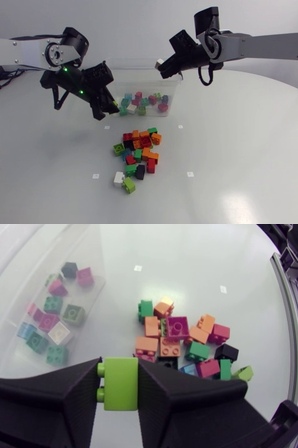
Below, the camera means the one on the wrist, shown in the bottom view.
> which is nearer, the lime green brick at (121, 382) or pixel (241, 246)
The lime green brick at (121, 382).
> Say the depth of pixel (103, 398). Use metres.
About 0.083 metres.
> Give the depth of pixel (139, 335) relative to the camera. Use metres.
About 0.264 metres.
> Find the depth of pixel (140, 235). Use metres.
About 0.362 metres.
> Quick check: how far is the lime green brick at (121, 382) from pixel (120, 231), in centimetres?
About 43.6 centimetres.
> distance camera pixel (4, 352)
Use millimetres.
About 78 millimetres.
